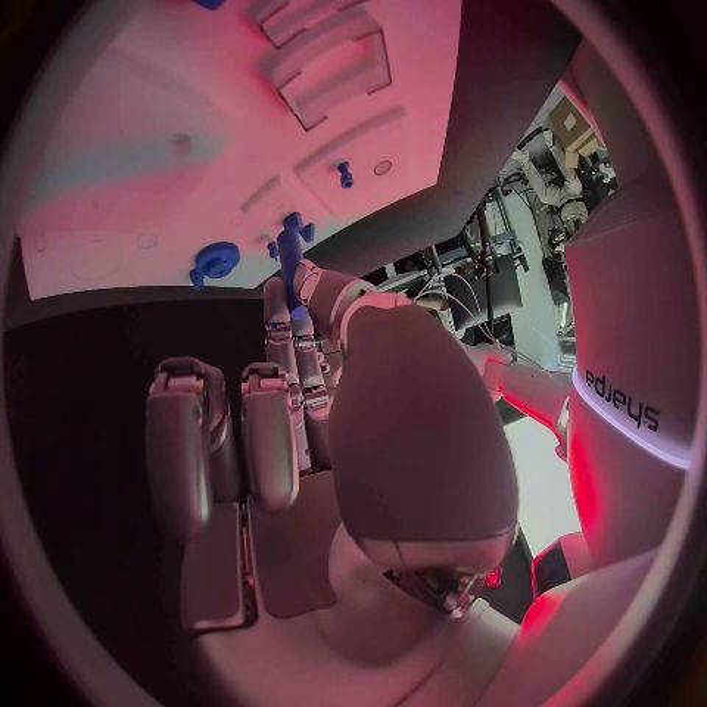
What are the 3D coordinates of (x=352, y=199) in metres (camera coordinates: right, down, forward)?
(0.006, -0.162, 0.234)

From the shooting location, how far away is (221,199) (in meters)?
0.144

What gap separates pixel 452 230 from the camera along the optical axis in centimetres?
51.5

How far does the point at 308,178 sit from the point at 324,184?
23 millimetres

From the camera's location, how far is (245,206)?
0.169 m

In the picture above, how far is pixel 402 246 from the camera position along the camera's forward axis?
1.716 ft

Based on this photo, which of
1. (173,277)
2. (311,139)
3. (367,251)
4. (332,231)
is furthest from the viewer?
(367,251)

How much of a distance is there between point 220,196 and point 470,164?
338mm

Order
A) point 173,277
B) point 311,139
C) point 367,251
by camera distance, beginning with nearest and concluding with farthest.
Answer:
point 311,139 → point 173,277 → point 367,251

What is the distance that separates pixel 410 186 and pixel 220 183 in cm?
24.4

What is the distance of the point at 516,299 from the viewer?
1128 mm

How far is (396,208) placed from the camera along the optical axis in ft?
1.004

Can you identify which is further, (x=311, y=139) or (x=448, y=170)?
(x=448, y=170)

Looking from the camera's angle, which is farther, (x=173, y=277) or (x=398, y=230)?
(x=398, y=230)

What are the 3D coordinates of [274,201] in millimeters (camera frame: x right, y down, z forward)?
(-78, -130, 181)

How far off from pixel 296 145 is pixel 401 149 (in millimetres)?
110

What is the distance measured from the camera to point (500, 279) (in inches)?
46.01

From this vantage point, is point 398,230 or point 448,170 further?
point 398,230

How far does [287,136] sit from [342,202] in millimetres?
121

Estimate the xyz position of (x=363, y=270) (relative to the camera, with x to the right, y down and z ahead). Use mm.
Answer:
(48, -210, 613)

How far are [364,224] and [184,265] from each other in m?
0.288

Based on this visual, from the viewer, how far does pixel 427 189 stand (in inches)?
10.66

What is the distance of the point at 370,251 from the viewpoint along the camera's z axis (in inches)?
18.63
